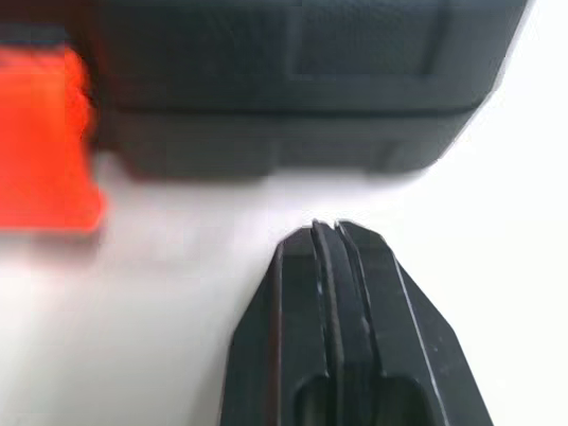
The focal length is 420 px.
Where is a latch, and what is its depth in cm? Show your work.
Pixel: (27, 139)
Edges: (34, 49), (34, 231)
Size in pixels = 231 - 49 = 182 px
Actual size ~ 3.1 cm
Distance = focal length * actual size / size in pixels = 420 * 3.1 / 182 = 7.2 cm
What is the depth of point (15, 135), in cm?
6.7
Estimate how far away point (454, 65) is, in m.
0.079
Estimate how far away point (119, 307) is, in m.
0.089
